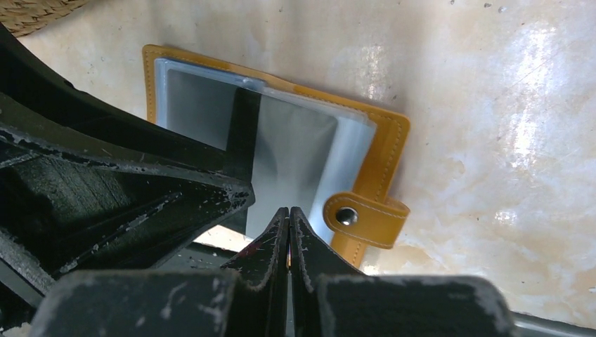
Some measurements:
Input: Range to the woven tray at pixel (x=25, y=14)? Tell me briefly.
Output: It's 17.5 centimetres away.
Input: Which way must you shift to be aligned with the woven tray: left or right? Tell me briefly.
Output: The woven tray? left.
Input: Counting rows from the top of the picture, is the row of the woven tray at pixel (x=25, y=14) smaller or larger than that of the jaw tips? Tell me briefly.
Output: The row number is smaller for the woven tray at pixel (x=25, y=14).
